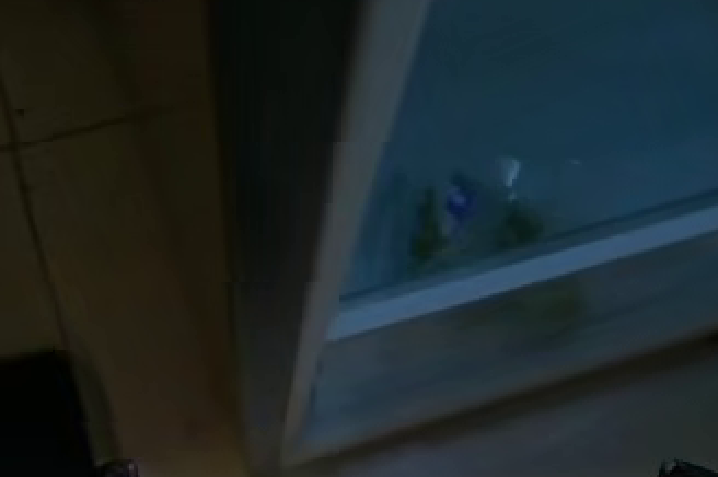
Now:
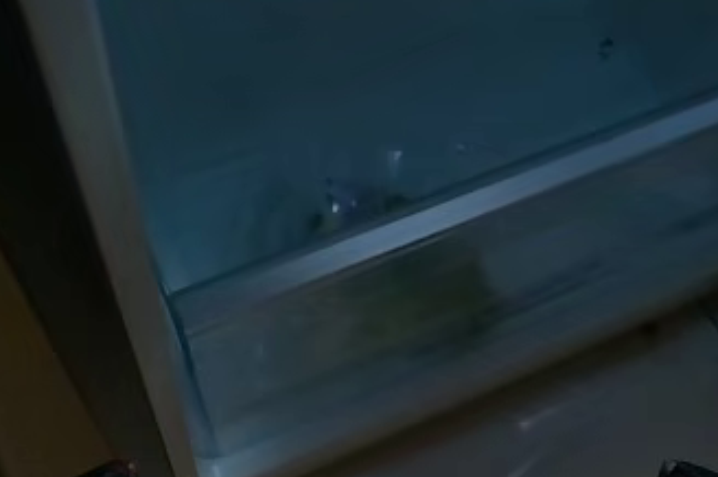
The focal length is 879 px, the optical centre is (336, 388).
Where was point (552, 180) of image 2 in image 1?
[668, 236]
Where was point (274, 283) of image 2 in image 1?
[412, 307]
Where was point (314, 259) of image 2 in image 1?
[448, 288]
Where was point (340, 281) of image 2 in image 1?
[466, 307]
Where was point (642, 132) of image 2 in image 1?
out of view
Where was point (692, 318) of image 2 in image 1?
out of view
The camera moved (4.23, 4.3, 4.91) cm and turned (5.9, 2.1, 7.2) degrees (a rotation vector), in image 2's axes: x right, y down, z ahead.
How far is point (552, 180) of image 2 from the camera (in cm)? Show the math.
Same point in image 1: (668, 236)
Lens distortion: small
Corrected for the turn = (668, 236) rotated by (-5.9, -2.1, -7.2) degrees = (612, 292)
Shift in y = 292 − 180 = 112 px
Pixels from centre = 292 − 388 = -96 px
Depth = (focal length × move down − pixels from centre × move ahead) ÷ shift = (879 × 4.3 − (-96) × 4.91) ÷ 112 = (3779.7 − (-471.36)) ÷ 112 = 4251.06 ÷ 112 = 38.0 cm
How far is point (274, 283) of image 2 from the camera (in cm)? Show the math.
Same point in image 1: (412, 307)
Lens distortion: small
Corrected for the turn = (412, 307) rotated by (-5.9, -2.1, -7.2) degrees = (374, 391)
Shift in y = 391 − 283 = 108 px
Pixels from centre = 391 − 388 = 3 px
Depth = (focal length × move down − pixels from centre × move ahead) ÷ shift = (879 × 4.3 − 3 × 4.91) ÷ 108 = (3779.7 − 14.73) ÷ 108 = 3764.97 ÷ 108 = 34.9 cm
